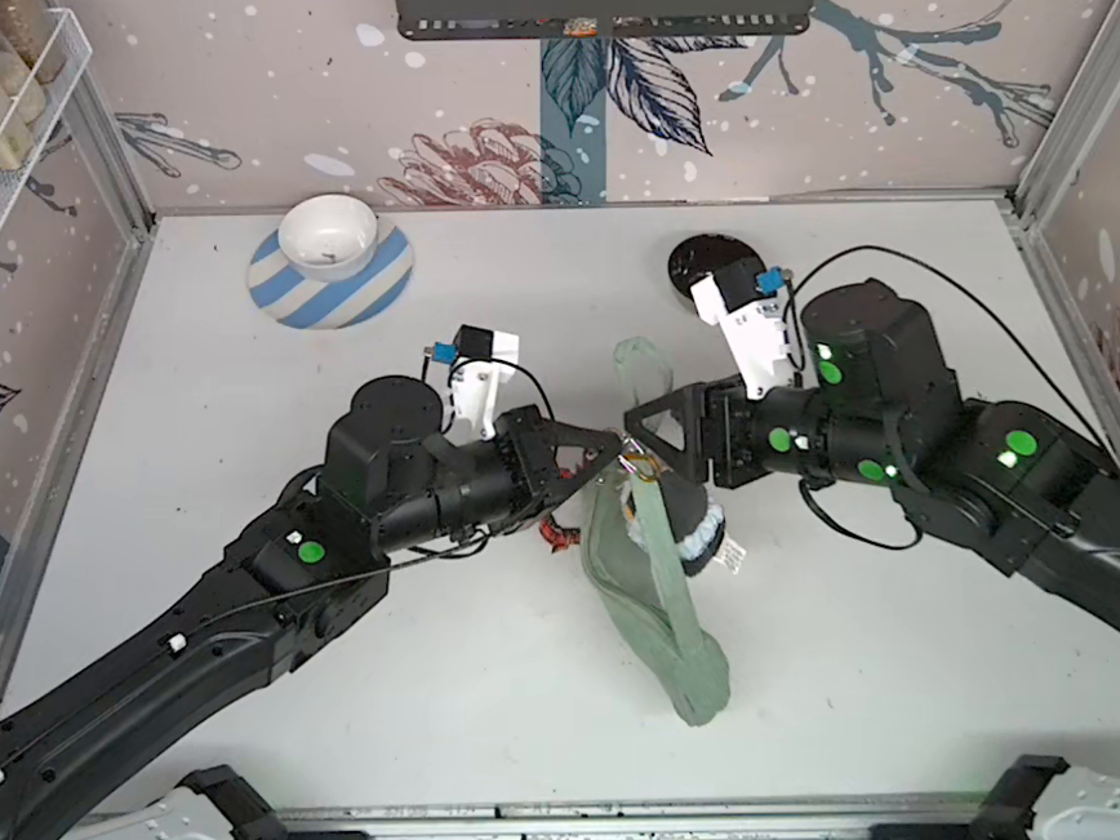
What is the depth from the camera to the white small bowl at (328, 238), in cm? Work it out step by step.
True span ≈ 12.0 cm
Edge pixels: (278, 238), (378, 238)
Span in the image = 378 - 278 = 100 px
Focal length ≈ 940 px
Distance from the camera = focal length * true span / span in the image = 940 * 12.0 / 100 = 112.8 cm
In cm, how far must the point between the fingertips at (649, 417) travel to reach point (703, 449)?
9.3
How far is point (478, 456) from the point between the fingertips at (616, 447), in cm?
12.0
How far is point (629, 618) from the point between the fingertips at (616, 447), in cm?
14.5
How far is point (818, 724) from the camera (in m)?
0.829
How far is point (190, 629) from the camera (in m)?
0.508
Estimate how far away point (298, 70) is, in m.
1.129
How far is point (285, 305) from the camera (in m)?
1.133
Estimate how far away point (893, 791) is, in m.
0.797
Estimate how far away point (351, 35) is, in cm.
109.4
